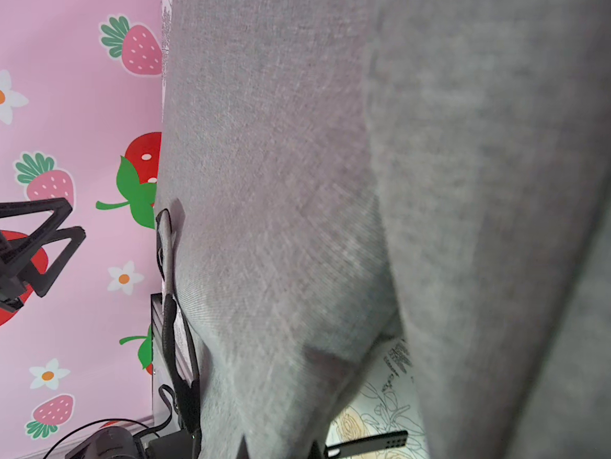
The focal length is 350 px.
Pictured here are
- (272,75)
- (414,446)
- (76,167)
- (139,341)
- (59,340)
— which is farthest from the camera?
(139,341)

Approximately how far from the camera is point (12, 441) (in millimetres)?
585

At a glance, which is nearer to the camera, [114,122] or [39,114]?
[39,114]

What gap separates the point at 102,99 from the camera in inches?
20.98

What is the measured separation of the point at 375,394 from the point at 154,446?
311mm

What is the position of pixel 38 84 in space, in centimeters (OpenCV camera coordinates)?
(-38.0, -19.2, 48.3)

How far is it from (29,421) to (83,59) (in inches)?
23.62

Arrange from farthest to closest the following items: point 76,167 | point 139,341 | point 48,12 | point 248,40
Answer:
1. point 139,341
2. point 76,167
3. point 48,12
4. point 248,40

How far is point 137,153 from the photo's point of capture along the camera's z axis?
58.3 cm

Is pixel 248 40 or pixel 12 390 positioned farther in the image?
pixel 12 390

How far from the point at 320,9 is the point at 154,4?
0.573m

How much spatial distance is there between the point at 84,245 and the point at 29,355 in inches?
8.25

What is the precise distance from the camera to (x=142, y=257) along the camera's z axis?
2.078ft

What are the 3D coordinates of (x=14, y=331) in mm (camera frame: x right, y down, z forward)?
(-489, 160, 542)

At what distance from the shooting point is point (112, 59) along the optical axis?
528mm

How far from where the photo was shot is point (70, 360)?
60.8cm

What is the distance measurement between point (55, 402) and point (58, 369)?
0.226 ft

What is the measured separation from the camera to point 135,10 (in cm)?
53.0

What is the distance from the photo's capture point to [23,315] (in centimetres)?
54.3

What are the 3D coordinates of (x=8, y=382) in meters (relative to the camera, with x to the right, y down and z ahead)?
(-0.519, 0.249, 0.555)

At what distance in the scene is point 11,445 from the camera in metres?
0.584

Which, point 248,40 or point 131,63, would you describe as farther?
point 131,63

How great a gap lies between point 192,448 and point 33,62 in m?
0.524
